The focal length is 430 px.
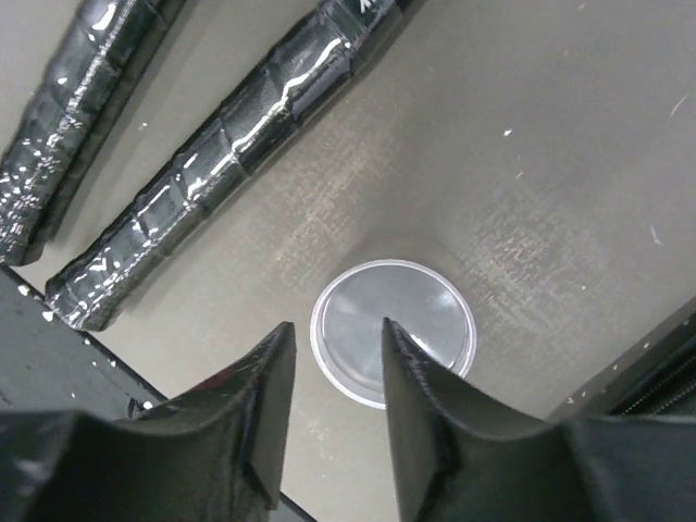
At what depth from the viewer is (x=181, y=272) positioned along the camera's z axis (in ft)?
0.615

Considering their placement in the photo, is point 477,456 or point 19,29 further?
point 19,29

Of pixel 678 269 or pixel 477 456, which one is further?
pixel 678 269

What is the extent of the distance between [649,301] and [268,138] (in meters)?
0.153

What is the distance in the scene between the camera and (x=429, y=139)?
0.508 feet

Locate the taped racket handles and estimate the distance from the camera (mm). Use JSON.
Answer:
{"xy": [216, 163], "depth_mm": 148}

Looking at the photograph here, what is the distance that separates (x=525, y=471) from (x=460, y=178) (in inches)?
5.14

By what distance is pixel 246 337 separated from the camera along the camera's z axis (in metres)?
0.192

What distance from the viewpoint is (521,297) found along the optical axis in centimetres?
16.6

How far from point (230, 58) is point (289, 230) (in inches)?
2.66

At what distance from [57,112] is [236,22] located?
73 mm

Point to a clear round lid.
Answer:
(419, 315)

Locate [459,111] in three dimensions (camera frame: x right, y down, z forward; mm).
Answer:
(40, -54, 151)

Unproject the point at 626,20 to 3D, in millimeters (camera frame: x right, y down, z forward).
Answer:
(89, -78, 135)

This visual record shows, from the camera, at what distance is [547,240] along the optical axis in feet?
0.520

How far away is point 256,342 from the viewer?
0.191m

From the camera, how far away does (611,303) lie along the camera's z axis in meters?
0.161

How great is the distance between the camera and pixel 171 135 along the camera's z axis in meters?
0.168

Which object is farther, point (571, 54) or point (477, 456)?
point (571, 54)
